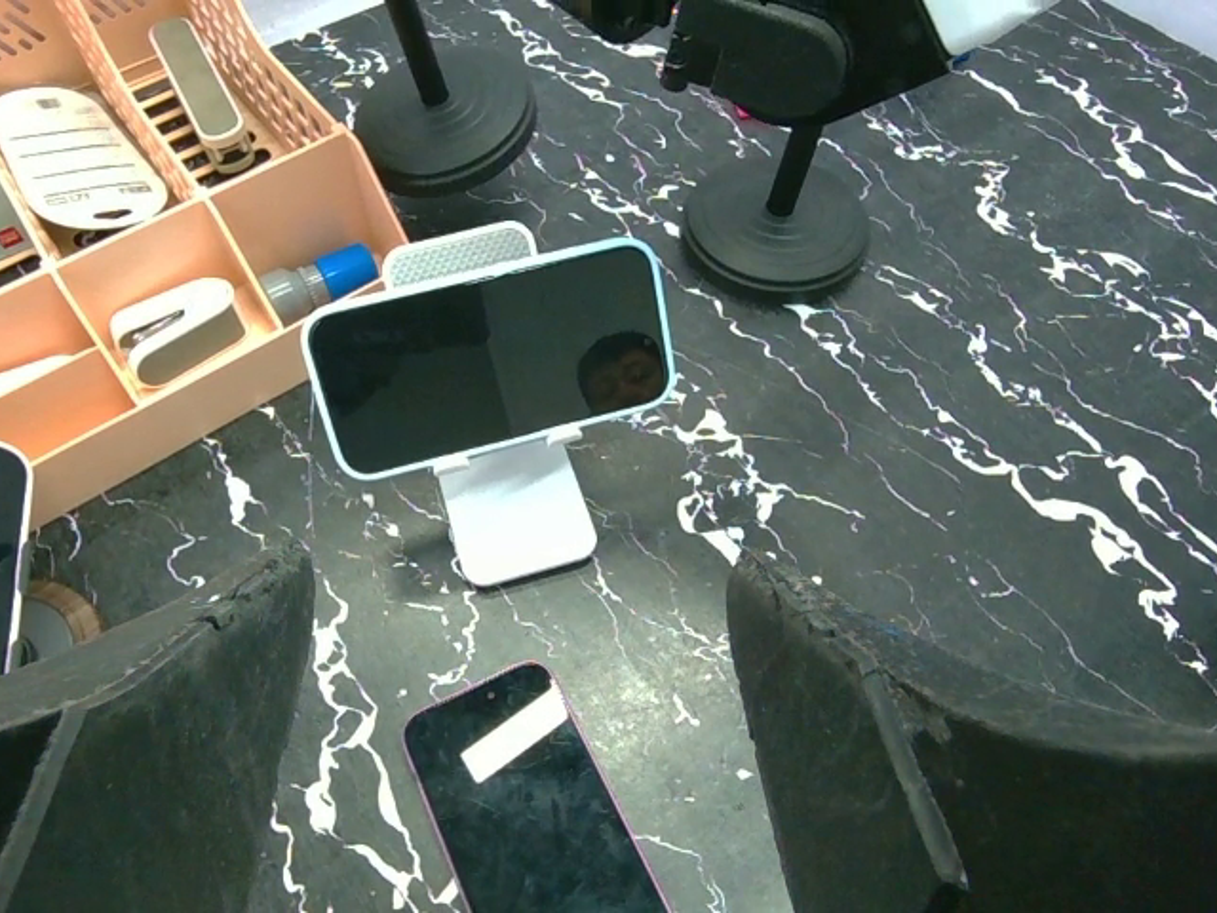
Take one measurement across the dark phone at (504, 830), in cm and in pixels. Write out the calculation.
Physical span ≈ 6.9 cm
Endpoints: (450, 857), (603, 782)
Span in pixels = sqrt((603 - 450)^2 + (857 - 782)^2) = 170 px
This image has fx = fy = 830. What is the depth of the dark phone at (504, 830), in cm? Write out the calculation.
Distance from the camera = focal length * physical span / span in pixels = 830 * 6.9 / 170 = 33.7 cm
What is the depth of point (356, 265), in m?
0.467
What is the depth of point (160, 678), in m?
0.088
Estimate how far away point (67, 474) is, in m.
0.405
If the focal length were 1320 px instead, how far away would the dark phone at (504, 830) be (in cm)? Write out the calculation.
Distance from the camera = focal length * physical span / span in pixels = 1320 * 6.9 / 170 = 53.6 cm
